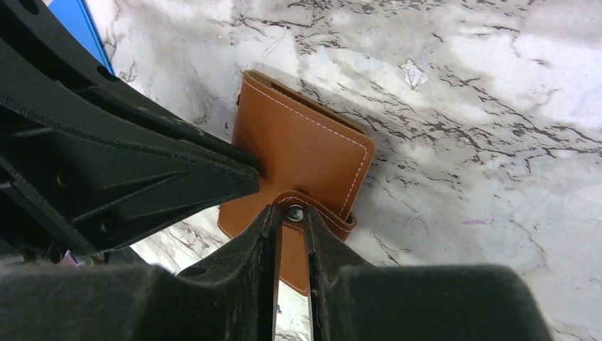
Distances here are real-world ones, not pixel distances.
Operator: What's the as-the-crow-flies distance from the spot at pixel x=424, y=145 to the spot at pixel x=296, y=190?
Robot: 6.3 cm
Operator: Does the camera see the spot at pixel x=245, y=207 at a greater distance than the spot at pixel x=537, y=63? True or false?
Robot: true
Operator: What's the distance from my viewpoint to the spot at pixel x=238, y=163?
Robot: 14.9 cm
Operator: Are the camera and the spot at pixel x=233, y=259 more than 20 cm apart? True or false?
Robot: false
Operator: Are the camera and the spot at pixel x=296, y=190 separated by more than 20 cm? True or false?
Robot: false
